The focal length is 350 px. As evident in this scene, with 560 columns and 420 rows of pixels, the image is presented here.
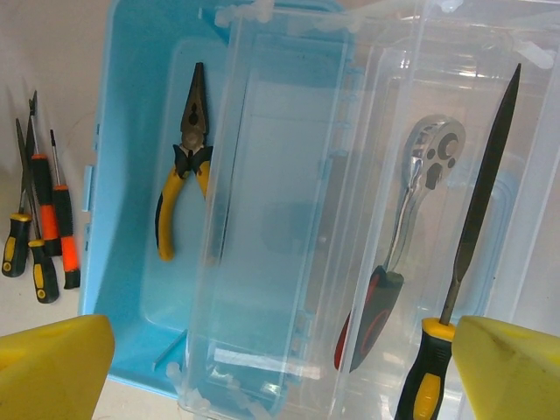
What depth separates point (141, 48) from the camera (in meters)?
0.238

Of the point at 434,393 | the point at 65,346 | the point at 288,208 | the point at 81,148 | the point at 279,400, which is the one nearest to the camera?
the point at 65,346

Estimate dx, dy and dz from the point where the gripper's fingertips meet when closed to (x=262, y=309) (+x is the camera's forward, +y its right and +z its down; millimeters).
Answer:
(186, -15, 47)

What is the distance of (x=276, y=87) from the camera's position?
0.265 meters

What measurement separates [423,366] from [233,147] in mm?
201

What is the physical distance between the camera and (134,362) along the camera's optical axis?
265mm

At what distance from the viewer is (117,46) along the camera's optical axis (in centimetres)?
21.9

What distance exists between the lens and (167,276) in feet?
0.994

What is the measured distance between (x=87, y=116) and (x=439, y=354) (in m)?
0.322

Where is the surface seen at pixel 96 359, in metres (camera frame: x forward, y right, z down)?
(0.087, -0.047, 0.038)

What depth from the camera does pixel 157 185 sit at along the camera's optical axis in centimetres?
29.4

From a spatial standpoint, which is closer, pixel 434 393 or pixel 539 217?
pixel 434 393

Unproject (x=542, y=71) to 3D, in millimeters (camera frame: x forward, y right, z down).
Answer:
(231, 179, -94)

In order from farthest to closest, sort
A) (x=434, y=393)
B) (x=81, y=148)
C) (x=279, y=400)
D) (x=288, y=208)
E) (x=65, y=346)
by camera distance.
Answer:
(x=81, y=148) → (x=288, y=208) → (x=279, y=400) → (x=434, y=393) → (x=65, y=346)

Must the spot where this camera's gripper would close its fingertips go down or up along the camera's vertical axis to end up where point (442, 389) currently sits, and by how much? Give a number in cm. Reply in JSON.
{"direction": "down", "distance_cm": 4.6}

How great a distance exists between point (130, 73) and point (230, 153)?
9.0 cm

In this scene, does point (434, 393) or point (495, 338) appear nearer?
point (495, 338)

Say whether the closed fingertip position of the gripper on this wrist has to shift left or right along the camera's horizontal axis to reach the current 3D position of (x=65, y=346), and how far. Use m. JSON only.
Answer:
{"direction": "left", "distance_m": 0.048}

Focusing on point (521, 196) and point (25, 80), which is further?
point (25, 80)

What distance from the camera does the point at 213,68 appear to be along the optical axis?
27.5 centimetres

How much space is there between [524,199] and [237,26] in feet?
0.747

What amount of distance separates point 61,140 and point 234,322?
22.7 centimetres

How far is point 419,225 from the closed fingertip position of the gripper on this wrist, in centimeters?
11.2

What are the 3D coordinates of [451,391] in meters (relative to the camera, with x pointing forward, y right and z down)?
(0.270, 0.138, 0.144)

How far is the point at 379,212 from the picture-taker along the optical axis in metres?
0.178

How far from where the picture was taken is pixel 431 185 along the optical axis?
0.567 feet

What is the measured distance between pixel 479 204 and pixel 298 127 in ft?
0.496
